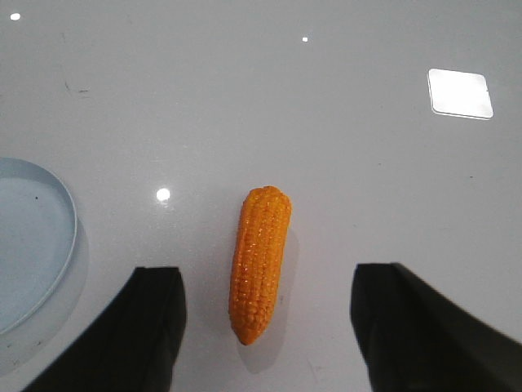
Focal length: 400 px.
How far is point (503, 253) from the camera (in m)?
0.390
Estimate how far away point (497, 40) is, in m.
0.568
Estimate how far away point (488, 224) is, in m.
0.407
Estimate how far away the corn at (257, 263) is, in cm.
34.2
